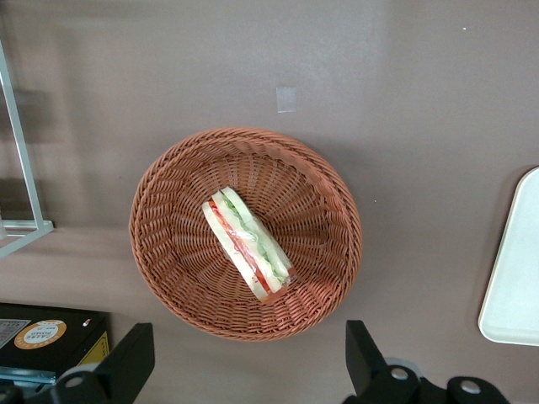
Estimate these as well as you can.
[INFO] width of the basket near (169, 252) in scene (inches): 11.7
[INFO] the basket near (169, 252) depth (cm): 46.9
